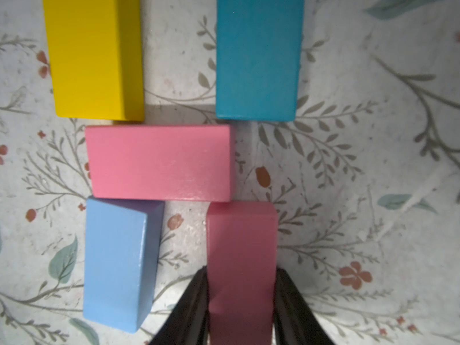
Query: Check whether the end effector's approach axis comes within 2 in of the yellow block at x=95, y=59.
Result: no
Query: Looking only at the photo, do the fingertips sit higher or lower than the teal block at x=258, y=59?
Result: lower
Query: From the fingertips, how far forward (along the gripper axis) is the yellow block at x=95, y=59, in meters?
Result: about 0.020 m
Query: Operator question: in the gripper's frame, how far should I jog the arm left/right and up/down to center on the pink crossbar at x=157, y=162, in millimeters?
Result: left by 35 mm; up by 55 mm
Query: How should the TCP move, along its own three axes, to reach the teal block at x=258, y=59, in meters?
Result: right by 0.004 m; up by 0.089 m; forward by 0.014 m
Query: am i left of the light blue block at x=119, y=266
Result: no
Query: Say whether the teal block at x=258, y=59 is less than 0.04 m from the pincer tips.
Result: no
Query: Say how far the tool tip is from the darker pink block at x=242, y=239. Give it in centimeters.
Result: about 2.8 cm
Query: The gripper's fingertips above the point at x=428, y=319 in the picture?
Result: yes
